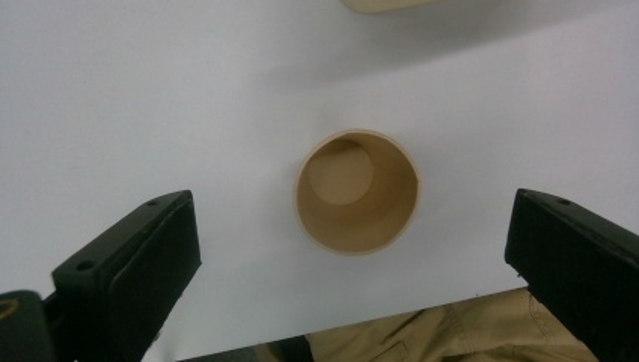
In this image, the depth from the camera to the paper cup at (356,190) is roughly 26.6 cm.
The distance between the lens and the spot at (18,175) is 24.8 cm.
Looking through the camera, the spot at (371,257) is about 28.2 cm away.
